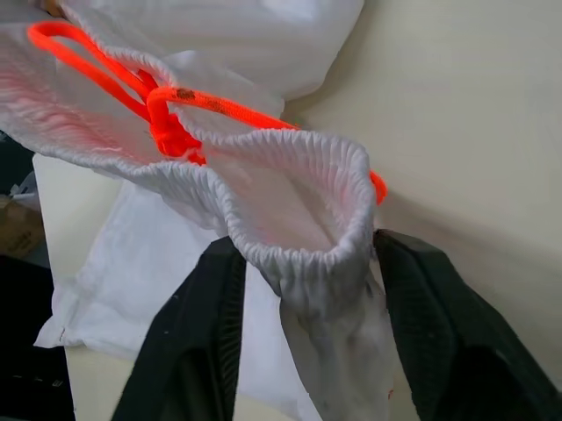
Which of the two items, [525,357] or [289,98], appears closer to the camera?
[525,357]

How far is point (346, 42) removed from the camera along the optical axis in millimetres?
239

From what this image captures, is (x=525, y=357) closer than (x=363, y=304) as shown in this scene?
Yes

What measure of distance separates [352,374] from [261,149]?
62 mm

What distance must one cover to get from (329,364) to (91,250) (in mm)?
279

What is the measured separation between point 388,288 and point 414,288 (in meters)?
0.014

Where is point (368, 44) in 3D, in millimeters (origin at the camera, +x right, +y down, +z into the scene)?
(61, -111, 228)

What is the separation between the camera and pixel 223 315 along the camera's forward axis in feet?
0.210

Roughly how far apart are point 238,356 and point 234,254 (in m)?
0.020

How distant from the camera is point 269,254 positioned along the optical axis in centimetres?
7.1

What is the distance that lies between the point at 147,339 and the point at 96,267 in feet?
0.828

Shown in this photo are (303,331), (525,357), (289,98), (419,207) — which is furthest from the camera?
(289,98)

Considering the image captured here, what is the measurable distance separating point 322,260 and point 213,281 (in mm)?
22

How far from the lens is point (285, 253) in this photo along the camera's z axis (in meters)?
0.070

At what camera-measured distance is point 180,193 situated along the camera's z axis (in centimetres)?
9.5

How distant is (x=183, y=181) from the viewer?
88mm

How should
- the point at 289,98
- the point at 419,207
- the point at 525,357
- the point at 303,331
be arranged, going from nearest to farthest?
the point at 525,357
the point at 303,331
the point at 419,207
the point at 289,98

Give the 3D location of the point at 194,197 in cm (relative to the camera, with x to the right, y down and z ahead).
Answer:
(-2.2, -0.4, 9.3)

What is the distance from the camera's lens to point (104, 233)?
29.5 centimetres

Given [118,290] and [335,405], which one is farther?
[118,290]

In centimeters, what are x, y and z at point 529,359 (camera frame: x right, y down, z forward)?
(4.4, 2.5, 5.9)

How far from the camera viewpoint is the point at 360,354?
88 mm

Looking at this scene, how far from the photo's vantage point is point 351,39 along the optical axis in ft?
0.779
